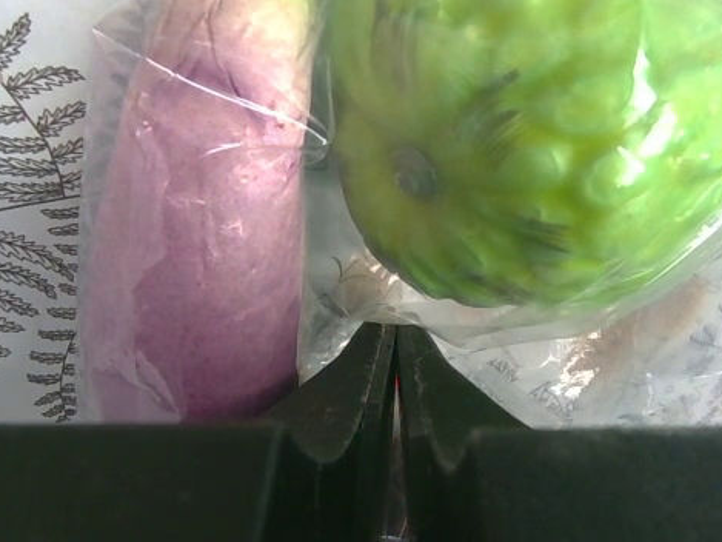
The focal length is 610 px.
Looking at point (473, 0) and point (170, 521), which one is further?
point (473, 0)

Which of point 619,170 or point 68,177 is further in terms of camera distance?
point 68,177

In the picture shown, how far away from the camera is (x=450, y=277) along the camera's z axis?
98 mm

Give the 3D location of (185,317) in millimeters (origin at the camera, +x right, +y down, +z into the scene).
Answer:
(-26, 7, 93)

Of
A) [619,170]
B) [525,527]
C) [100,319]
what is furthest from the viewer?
[100,319]

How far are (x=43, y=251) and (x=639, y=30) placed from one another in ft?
0.35

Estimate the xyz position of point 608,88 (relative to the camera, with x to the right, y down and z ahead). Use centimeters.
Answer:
(3.2, -2.4, 7.6)

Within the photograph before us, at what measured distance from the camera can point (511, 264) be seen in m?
0.09

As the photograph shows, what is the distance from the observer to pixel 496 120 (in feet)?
0.26

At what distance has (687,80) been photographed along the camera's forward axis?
0.08 meters

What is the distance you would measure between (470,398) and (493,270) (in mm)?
20

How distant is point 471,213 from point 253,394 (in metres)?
0.05

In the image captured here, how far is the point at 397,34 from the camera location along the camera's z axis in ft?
0.29

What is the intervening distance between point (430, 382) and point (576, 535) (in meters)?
0.07

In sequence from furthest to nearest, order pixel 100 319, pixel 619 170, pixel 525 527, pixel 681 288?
pixel 681 288
pixel 100 319
pixel 619 170
pixel 525 527

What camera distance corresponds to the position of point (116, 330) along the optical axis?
97 millimetres

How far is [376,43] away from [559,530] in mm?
78

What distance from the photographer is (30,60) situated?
102 mm

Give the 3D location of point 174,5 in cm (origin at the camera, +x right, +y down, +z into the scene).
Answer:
(-2.7, -3.9, 8.9)

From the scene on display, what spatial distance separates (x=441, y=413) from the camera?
0.276 ft

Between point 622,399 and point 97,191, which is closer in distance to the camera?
point 97,191

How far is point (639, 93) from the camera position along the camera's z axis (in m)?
0.08

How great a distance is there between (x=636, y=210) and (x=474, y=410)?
0.118 ft
